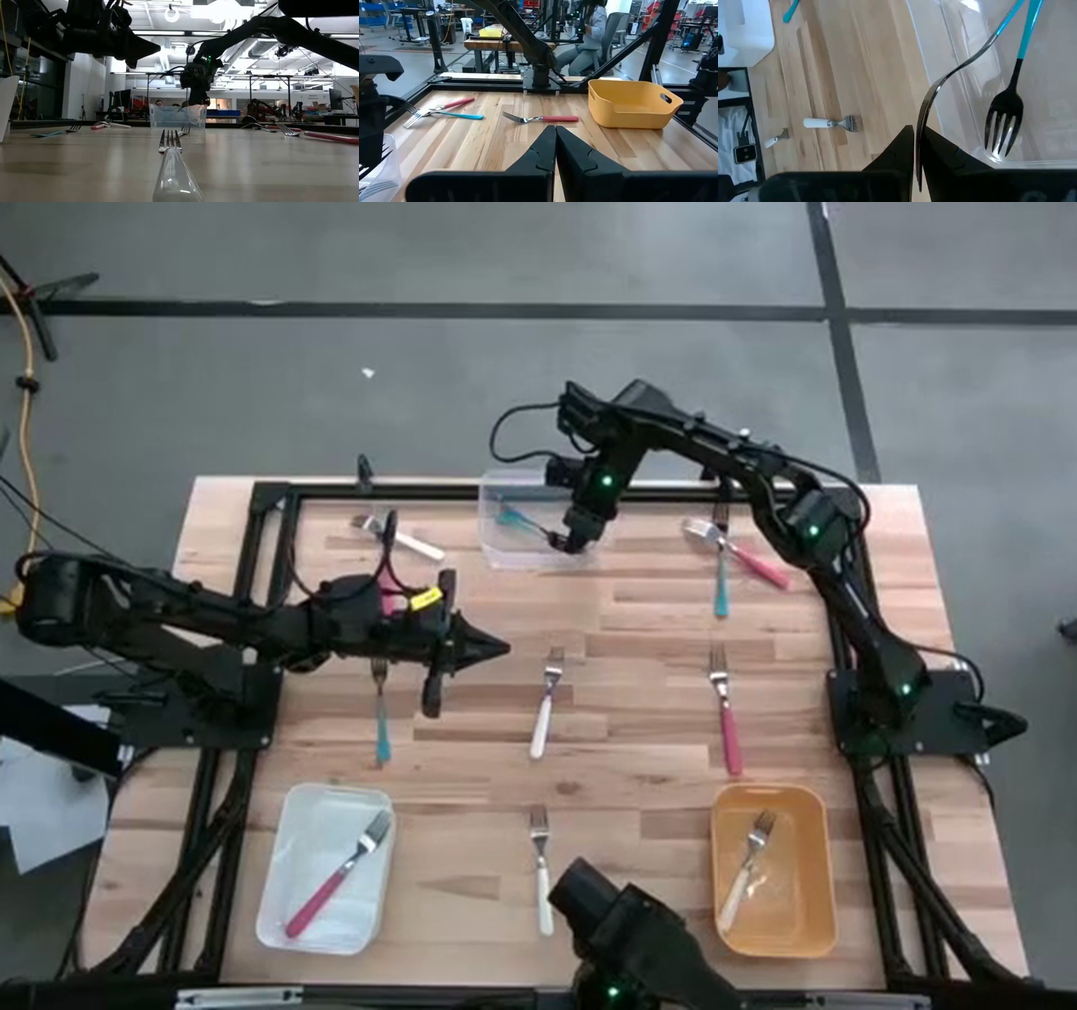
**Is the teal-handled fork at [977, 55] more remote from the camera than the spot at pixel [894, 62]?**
No.

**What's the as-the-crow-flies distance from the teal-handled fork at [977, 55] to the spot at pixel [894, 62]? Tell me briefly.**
9.2cm

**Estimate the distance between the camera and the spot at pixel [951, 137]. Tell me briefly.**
Maybe 17.9cm.

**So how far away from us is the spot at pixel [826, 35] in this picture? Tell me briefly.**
About 29.1cm from the camera.

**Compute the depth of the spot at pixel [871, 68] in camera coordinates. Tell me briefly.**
Somewhere near 23.7cm.

